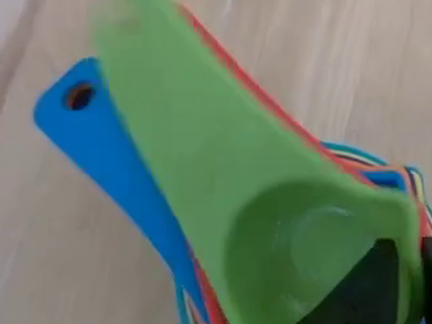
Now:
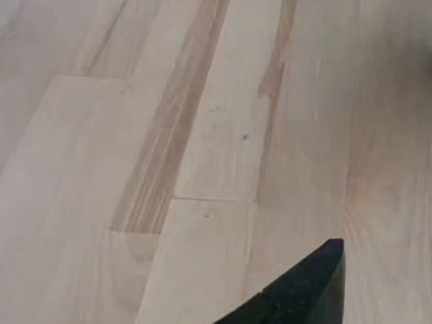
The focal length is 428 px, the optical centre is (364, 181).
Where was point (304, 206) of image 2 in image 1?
out of view
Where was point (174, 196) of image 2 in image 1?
out of view
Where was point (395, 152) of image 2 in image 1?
out of view
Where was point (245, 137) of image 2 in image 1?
out of view
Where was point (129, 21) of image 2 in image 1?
out of view
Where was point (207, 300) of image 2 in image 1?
out of view
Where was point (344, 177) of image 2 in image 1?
out of view
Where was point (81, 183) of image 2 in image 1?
out of view
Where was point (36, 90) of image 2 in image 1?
out of view
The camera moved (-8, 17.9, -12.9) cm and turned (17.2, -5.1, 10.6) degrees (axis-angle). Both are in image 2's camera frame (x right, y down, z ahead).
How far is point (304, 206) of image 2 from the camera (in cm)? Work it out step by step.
In image 1: out of view, so can't triangulate
Depth by eye ≈ 23.1 cm
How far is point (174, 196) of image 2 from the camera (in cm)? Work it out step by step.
In image 1: out of view, so can't triangulate
Depth by eye ≈ 23.0 cm
